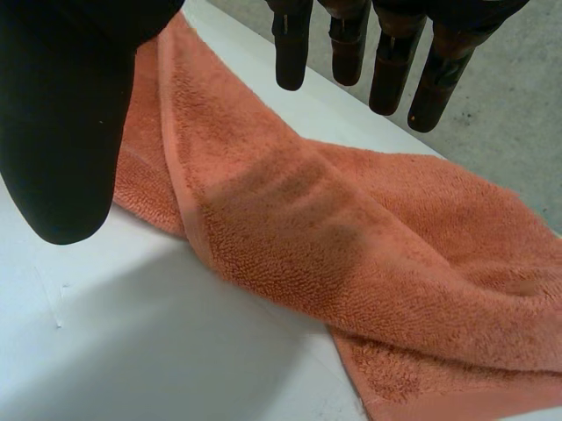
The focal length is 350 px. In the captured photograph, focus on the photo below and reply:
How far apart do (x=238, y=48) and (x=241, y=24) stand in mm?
212

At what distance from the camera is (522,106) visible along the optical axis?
53.1cm

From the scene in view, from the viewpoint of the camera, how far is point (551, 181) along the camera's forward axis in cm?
53.9

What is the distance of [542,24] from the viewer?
0.49 m

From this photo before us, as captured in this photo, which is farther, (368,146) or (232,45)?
(232,45)

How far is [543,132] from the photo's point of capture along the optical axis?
527 millimetres

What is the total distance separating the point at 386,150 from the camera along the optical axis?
0.49m

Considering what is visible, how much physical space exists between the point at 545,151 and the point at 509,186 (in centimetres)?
7.2

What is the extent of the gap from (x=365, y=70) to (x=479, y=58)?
0.608 ft

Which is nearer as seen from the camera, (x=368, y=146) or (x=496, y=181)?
(x=368, y=146)

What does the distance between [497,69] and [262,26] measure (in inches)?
17.73

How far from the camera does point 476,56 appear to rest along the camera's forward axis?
543mm

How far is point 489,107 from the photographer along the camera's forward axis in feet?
1.82

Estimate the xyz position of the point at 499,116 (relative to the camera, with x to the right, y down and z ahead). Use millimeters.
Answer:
(355, -147, 550)

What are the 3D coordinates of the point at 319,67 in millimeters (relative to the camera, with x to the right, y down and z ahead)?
(82, -279, 685)

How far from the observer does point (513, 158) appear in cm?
55.7

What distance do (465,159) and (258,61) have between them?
15.36 inches

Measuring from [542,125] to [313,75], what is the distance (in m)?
0.38

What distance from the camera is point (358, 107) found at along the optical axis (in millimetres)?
620

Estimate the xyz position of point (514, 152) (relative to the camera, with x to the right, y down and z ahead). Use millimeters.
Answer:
(382, -90, 554)
